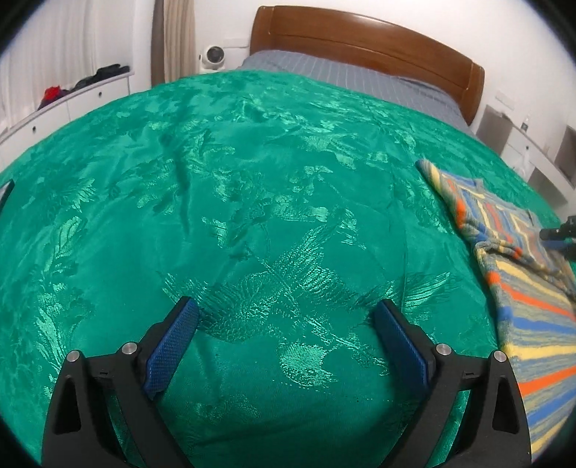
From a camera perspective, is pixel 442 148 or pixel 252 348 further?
pixel 442 148

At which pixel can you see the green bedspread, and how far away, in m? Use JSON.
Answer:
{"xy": [251, 214], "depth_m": 0.142}

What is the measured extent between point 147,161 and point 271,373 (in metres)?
0.205

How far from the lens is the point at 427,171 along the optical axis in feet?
0.761

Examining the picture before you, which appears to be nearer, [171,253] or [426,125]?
[171,253]

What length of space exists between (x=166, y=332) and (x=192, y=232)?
0.224 ft

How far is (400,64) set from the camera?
45.55 inches

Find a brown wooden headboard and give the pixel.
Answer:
(362, 37)

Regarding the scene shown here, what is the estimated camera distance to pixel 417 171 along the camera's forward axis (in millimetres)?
242

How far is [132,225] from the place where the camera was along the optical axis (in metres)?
0.123

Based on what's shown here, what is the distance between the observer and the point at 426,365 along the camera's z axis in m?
0.057

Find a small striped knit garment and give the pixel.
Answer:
[517, 288]

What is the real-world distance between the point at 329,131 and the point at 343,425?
314 mm

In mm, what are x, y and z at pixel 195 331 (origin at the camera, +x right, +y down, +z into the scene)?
(-39, 41, 85)

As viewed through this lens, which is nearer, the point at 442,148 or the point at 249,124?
the point at 249,124

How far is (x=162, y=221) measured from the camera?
5.05 inches

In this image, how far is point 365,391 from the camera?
0.074 metres

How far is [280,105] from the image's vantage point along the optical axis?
369 millimetres

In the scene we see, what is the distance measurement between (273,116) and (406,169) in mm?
198

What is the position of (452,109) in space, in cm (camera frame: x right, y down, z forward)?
(109.5, -83.8, 105.5)
